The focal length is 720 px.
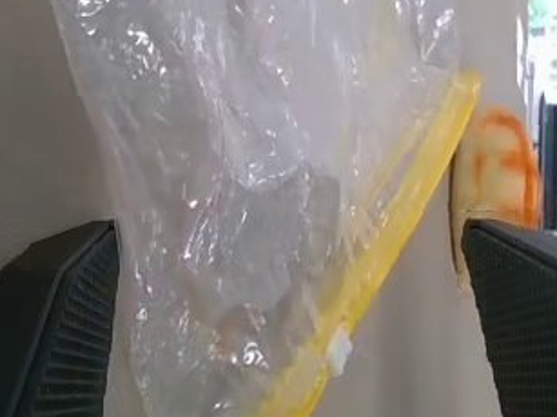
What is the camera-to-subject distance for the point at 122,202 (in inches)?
4.08

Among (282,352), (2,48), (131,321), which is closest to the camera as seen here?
(2,48)

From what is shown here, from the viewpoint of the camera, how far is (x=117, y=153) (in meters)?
0.101

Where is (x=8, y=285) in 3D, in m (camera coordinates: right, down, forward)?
(-0.032, 0.009, 0.082)

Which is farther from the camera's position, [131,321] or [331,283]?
[331,283]

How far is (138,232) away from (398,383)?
184 mm

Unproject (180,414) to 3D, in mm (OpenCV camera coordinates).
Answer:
(-16, 34, 119)

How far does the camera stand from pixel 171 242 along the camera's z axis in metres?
0.112

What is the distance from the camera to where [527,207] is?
36.8 cm

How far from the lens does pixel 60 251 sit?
8.9cm

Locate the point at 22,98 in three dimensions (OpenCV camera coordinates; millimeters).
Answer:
(-32, -14, 87)

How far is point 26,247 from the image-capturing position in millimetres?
89

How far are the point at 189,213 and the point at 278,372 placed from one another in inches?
1.62

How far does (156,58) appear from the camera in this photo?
10.3 centimetres

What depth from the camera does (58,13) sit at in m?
0.090

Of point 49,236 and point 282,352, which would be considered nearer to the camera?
point 49,236

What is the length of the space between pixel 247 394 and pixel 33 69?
0.071 m

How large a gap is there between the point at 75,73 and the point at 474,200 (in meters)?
0.294

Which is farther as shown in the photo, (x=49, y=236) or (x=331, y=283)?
(x=331, y=283)

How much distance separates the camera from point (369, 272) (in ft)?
0.576

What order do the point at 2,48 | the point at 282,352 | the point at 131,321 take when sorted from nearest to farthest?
the point at 2,48
the point at 131,321
the point at 282,352
